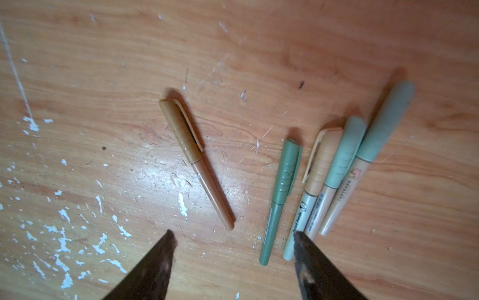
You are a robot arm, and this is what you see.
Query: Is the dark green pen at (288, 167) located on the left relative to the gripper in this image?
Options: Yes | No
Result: No
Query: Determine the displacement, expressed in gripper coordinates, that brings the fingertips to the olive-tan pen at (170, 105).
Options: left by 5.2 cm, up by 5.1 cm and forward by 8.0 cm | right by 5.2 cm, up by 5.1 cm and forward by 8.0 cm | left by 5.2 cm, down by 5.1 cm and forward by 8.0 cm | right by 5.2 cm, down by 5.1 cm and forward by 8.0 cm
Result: left by 5.2 cm, up by 5.1 cm and forward by 8.0 cm
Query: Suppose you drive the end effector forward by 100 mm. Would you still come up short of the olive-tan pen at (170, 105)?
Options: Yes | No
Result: No
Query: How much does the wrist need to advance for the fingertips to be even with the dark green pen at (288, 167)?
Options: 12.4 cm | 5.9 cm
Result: 5.9 cm
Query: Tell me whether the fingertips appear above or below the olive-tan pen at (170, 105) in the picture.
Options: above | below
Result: below
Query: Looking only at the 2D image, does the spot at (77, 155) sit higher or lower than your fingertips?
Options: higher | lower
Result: higher
